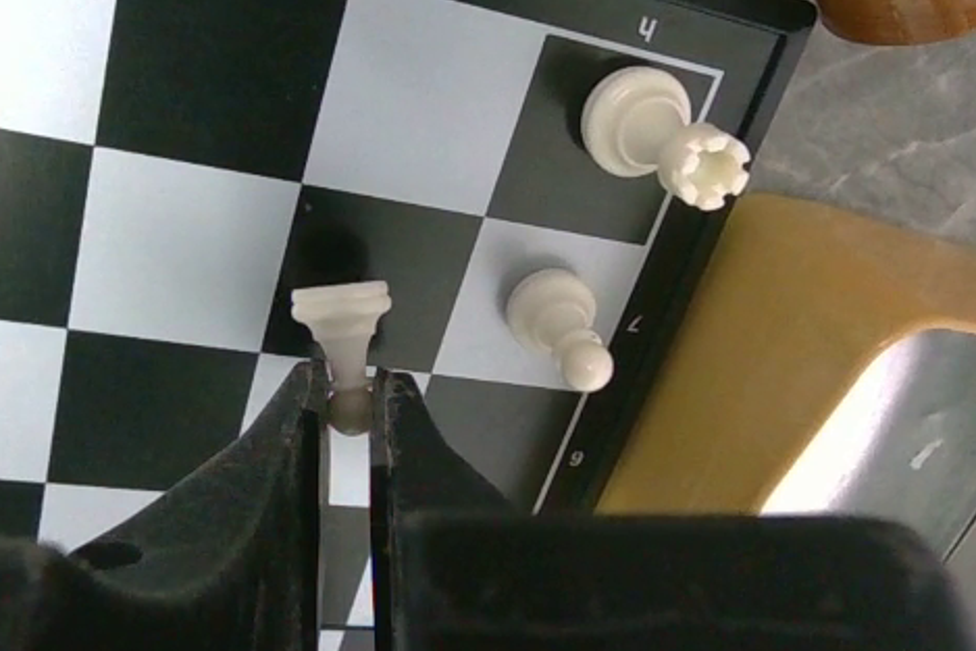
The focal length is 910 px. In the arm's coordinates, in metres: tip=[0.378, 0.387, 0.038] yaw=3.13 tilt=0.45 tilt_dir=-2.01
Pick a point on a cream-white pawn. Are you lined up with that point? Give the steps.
Cream-white pawn: at (342, 329)
Where the gripper would land: (348, 351)
Gap right in the picture ≈ -0.003 m
Gap up in the picture ≈ 0.012 m
Picture right, in the arm's axes = (cos(yaw), sin(yaw)) = (cos(3.13), sin(3.13)) = (-1.000, 0.012)
Picture up, in the arm's axes = (-sin(yaw), cos(yaw)) = (-0.012, -1.000)
Move = gap right × picture right + gap up × picture up = -0.003 × (-1.000, 0.012) + 0.012 × (-0.012, -1.000) = (0.003, -0.012) m
New position = tip + move = (0.378, 0.387) + (0.003, -0.012) = (0.381, 0.375) m
Length of the move = √(0.003² + (-0.012)²) = 0.012 m
Lined up (within 0.02 m)? 0.012 < 0.02, so yes
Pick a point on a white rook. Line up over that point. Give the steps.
White rook: at (660, 134)
Where the gripper would land: (348, 351)
Gap right in the picture ≈ 0.047 m
Gap up in the picture ≈ 0.041 m
Picture right, in the arm's axes = (cos(yaw), sin(yaw)) = (cos(3.13), sin(3.13)) = (-1.000, 0.012)
Picture up, in the arm's axes = (-sin(yaw), cos(yaw)) = (-0.012, -1.000)
Move = gap right × picture right + gap up × picture up = 0.047 × (-1.000, 0.012) + 0.041 × (-0.012, -1.000) = (-0.047, -0.040) m
New position = tip + move = (0.378, 0.387) + (-0.047, -0.040) = (0.331, 0.347) m
Length of the move = √((-0.047)² + (-0.040)²) = 0.062 m
Already lined up (within 0.02 m)? 0.062 ≥ 0.02, so no
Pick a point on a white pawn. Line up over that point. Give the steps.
White pawn: at (552, 323)
Where the gripper would land: (348, 351)
Gap right in the picture ≈ 0.034 m
Gap up in the picture ≈ 0.007 m
Picture right, in the arm's axes = (cos(yaw), sin(yaw)) = (cos(3.13), sin(3.13)) = (-1.000, 0.012)
Picture up, in the arm's axes = (-sin(yaw), cos(yaw)) = (-0.012, -1.000)
Move = gap right × picture right + gap up × picture up = 0.034 × (-1.000, 0.012) + 0.007 × (-0.012, -1.000) = (-0.034, -0.007) m
New position = tip + move = (0.378, 0.387) + (-0.034, -0.007) = (0.344, 0.380) m
Length of the move = √((-0.034)² + (-0.007)²) = 0.035 m
Already lined up (within 0.02 m)? 0.035 ≥ 0.02, so no
